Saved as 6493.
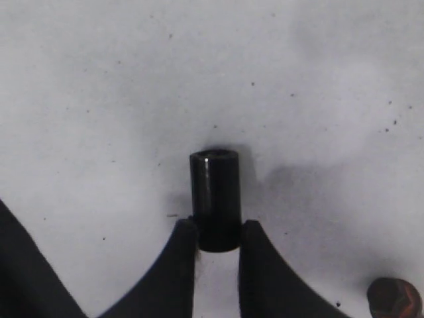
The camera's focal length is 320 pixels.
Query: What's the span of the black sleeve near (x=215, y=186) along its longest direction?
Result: About 3.6 centimeters.
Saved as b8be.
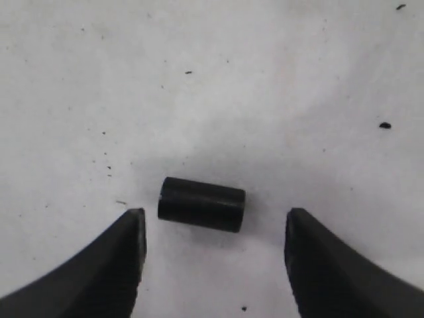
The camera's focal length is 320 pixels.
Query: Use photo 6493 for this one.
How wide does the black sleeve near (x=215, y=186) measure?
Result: Maybe 1.7 centimeters.
